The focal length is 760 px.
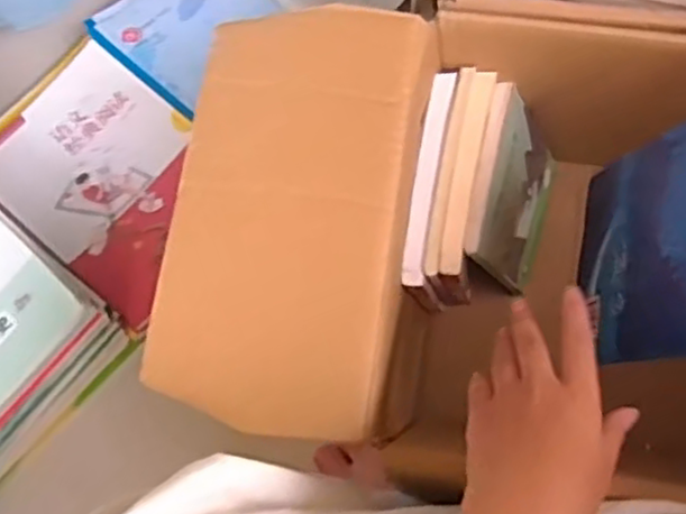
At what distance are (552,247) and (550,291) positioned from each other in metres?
0.046

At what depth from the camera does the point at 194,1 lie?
2.860ft

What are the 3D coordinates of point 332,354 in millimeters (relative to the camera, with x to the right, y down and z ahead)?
(-2, 58, 485)

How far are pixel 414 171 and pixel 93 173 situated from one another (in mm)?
403

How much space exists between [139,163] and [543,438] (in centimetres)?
57.7

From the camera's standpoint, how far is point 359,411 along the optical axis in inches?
18.80

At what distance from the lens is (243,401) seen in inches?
19.06

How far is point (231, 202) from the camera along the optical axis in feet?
1.653

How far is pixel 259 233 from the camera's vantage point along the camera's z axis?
0.500 metres

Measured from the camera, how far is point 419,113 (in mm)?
576

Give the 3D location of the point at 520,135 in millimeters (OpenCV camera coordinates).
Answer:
(157, -107, 641)

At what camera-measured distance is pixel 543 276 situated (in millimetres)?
781

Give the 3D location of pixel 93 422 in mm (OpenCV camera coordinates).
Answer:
(-249, 166, 871)

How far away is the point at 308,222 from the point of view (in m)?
0.500

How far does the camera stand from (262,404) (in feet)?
1.583

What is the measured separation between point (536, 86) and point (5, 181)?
1.821ft
